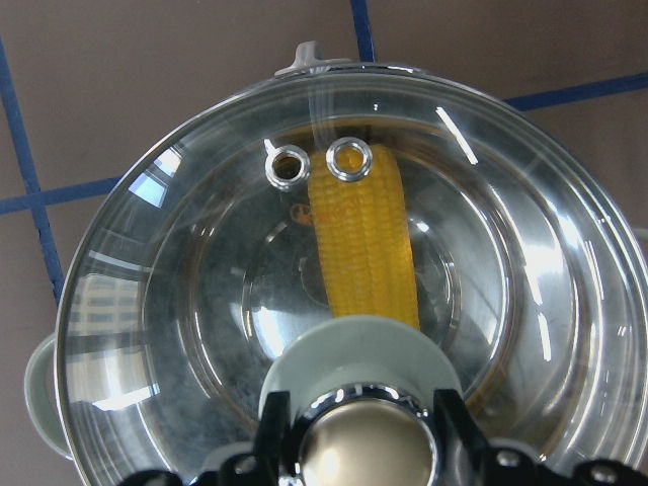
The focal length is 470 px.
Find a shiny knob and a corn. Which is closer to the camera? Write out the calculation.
Shiny knob: pixel (358, 444), depth ~ 13.4 cm
Corn: pixel (366, 243), depth ~ 23.0 cm
Depths: 13.4 < 23.0
Closer: shiny knob
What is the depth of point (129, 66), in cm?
30.8
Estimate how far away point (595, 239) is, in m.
0.194
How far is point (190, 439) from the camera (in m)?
0.230
